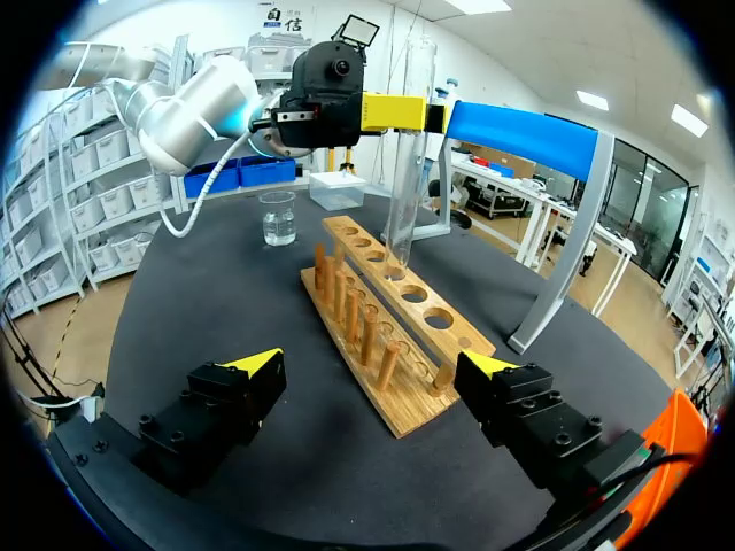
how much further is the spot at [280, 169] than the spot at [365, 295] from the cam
The spot at [280, 169] is more remote from the camera than the spot at [365, 295] by 1.25 metres.
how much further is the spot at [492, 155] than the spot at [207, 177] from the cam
The spot at [492, 155] is more remote from the camera than the spot at [207, 177] by 1.41 metres.
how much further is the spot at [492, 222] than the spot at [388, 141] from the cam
The spot at [492, 222] is more remote from the camera than the spot at [388, 141] by 0.48 metres.
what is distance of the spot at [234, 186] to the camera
Relative to the camera, the spot at [234, 186] sits at a depth of 1.43 metres.
